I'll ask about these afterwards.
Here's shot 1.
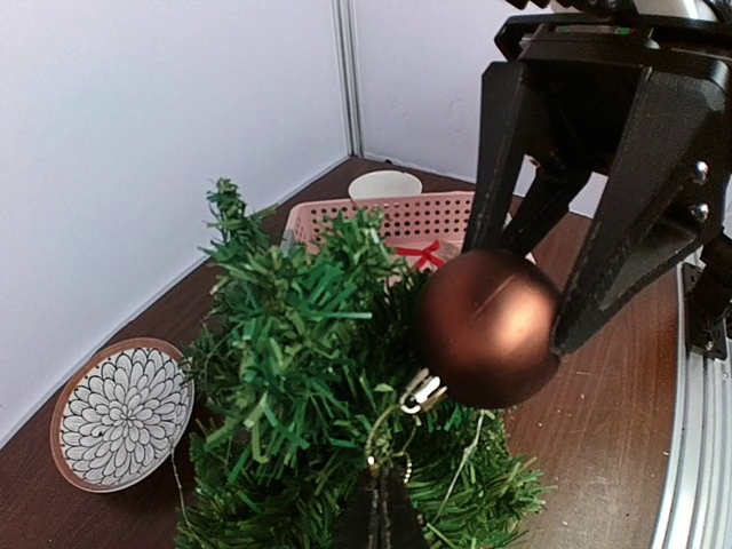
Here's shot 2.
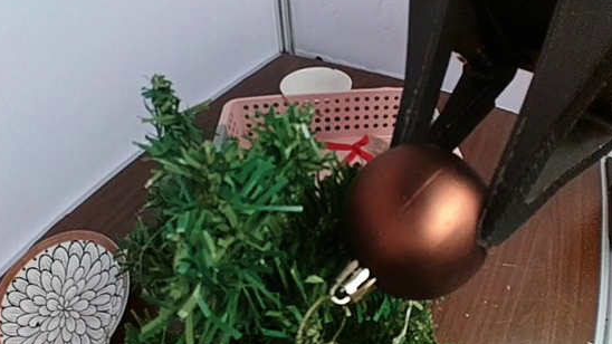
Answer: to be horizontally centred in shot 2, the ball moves left.
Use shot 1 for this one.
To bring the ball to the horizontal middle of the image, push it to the left.
